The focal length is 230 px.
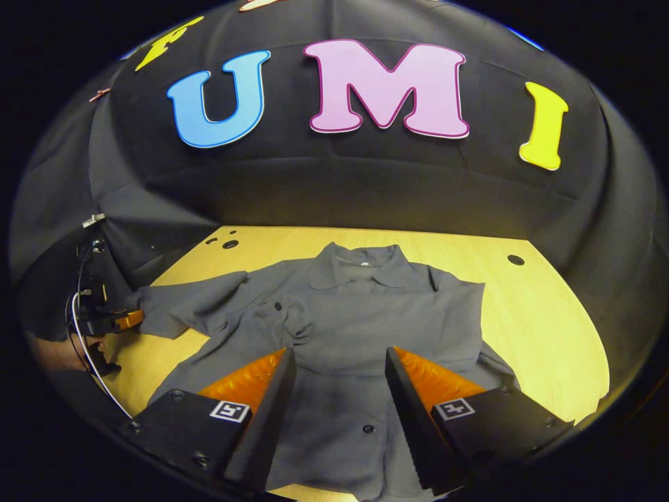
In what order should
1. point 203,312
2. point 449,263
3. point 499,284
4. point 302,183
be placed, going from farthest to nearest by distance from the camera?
point 302,183, point 449,263, point 499,284, point 203,312

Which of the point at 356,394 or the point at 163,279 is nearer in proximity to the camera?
the point at 356,394

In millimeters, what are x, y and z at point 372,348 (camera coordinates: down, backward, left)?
(166, -306, -58)

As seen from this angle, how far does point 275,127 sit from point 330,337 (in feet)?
1.701

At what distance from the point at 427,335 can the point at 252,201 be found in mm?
613

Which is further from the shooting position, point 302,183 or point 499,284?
point 302,183

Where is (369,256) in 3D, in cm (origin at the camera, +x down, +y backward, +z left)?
(1.6, -53.3, -8.5)

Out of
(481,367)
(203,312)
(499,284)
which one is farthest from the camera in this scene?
(499,284)

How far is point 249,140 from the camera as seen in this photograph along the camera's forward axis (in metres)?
0.471

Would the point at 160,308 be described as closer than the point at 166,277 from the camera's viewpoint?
Yes

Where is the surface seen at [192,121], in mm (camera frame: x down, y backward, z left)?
(-390, -403, 372)

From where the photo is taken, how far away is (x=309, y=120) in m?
0.425

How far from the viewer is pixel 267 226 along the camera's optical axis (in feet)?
2.405

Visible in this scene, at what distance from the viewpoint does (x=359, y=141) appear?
0.453 m

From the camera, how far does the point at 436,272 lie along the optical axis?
1.465 feet

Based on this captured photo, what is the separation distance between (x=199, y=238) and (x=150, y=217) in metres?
0.227

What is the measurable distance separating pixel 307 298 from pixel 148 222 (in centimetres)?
70.2

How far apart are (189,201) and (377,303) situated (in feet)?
2.367

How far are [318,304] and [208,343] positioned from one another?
0.220 metres

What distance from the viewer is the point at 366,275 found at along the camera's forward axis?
18.86 inches

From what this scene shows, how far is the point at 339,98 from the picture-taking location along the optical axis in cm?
37.7

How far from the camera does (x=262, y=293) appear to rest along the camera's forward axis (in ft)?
1.414

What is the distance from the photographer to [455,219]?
56.6 centimetres
